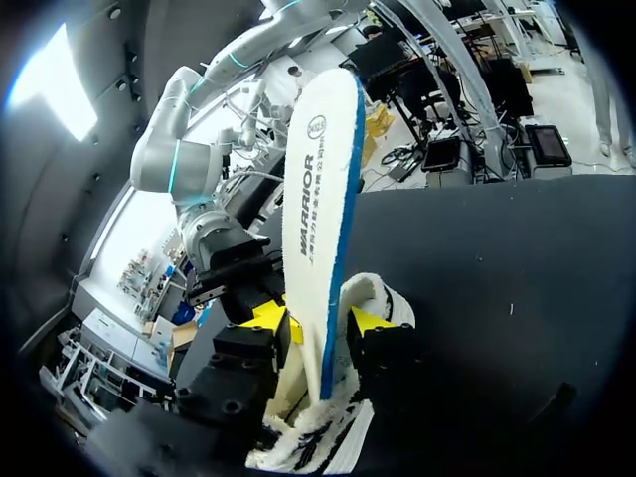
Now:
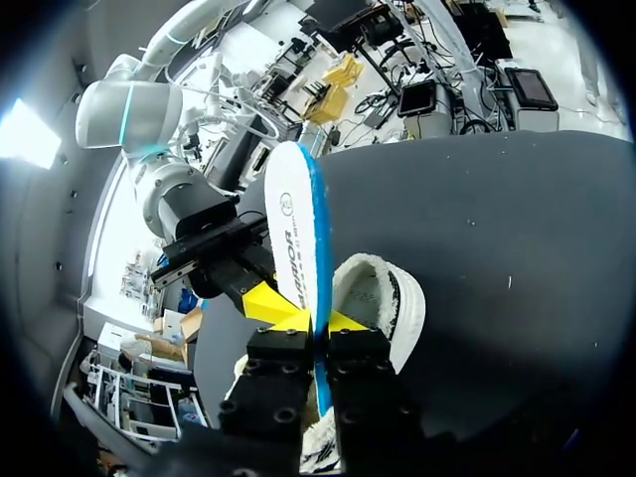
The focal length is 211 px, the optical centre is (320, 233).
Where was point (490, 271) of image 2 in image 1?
[493, 299]
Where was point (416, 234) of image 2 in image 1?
[428, 266]
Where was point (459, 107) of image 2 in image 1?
[480, 166]
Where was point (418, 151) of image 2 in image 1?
[436, 195]
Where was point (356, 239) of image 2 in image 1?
[371, 269]
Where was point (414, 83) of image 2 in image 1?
[441, 139]
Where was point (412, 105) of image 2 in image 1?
[436, 161]
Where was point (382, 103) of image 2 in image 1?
[407, 157]
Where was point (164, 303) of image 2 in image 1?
[159, 310]
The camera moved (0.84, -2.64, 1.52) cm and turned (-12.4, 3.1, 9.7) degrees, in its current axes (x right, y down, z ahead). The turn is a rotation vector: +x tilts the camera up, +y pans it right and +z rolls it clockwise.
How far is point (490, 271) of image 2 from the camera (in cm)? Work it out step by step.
In image 1: (493, 299)
Lens distortion: too large to triangulate
Depth by eye ≈ 11.6 cm
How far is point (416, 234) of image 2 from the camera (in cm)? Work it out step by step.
In image 1: (428, 266)
Lens distortion: too large to triangulate
Depth by eye ≈ 17.6 cm
